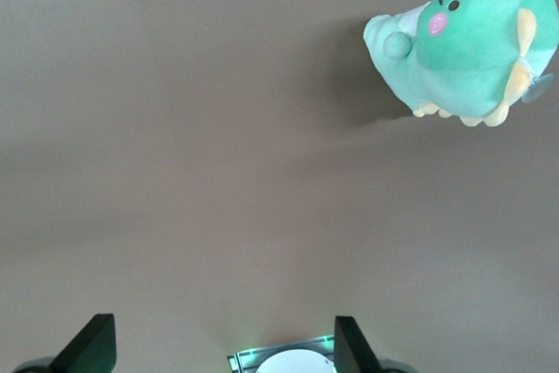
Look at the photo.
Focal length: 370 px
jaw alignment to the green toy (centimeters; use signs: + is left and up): (-18.9, +15.3)
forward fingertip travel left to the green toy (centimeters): 15.0
